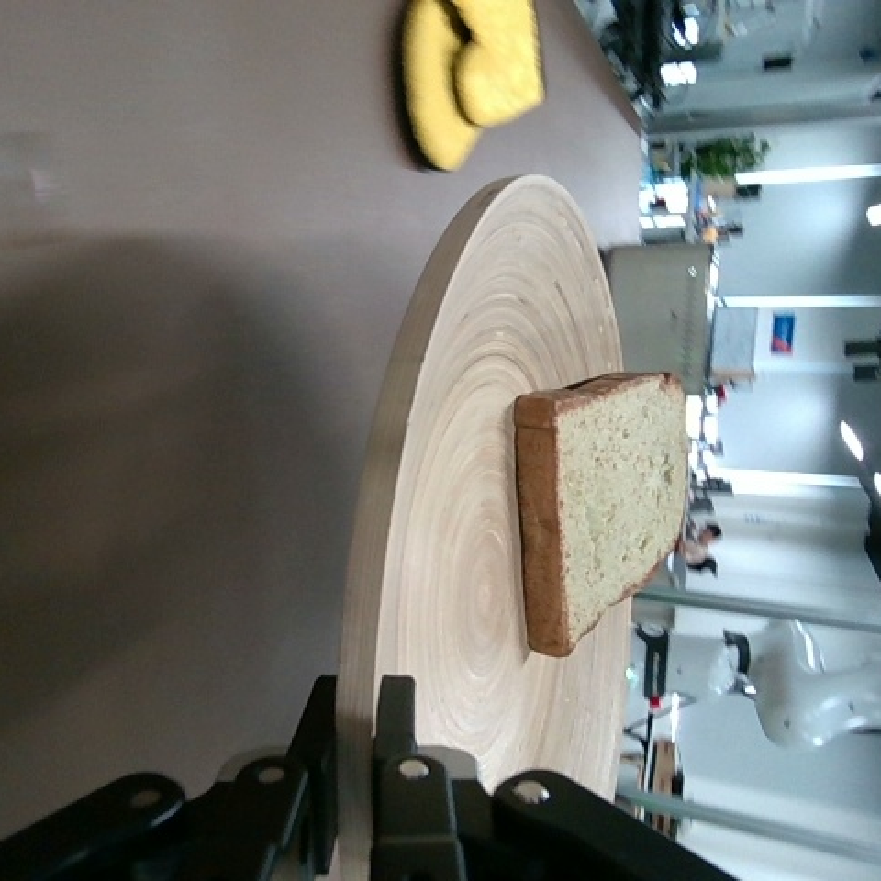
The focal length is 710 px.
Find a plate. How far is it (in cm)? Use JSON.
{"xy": [459, 478], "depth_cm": 25.7}
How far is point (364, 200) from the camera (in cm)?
38.7
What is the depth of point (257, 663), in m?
0.320
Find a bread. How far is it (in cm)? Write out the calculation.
Pixel: (604, 496)
Opposite edges: (597, 377), (609, 607)
Size in the image = sqrt((609 - 597)**2 + (607 - 377)**2) = 230 px
Physical size ~ 10.8 cm
Depth = focal length * physical size / size in the image = 710 * 10.8 / 230 = 33.3 cm
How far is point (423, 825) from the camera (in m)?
0.099
